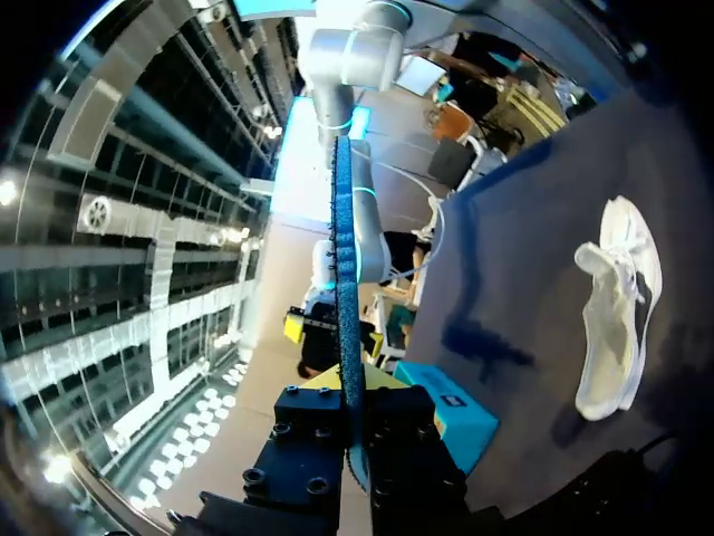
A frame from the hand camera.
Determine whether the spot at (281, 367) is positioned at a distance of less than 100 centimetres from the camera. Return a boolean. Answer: false
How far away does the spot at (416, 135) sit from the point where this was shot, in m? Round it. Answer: 1.94 metres
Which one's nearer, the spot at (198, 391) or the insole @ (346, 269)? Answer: the insole @ (346, 269)
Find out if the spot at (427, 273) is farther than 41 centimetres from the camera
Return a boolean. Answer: true
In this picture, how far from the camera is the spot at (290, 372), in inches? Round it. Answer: 96 inches
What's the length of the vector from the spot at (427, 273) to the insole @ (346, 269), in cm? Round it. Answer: 97 centimetres
